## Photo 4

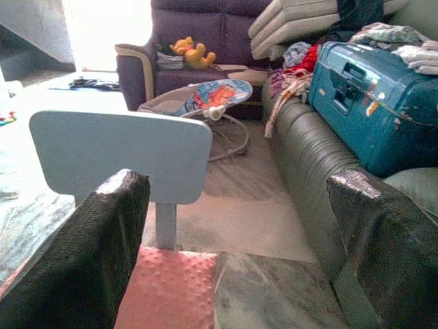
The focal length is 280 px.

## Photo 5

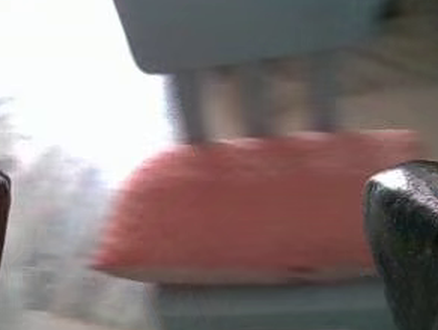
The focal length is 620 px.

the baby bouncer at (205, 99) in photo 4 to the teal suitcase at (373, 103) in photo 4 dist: 107 centimeters
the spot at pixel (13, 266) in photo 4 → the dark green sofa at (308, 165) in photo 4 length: 107 centimeters
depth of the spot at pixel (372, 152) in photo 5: 81 centimeters
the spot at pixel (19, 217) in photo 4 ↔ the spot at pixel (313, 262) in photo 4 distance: 118 centimeters
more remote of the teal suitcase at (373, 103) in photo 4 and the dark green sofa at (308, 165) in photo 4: the dark green sofa
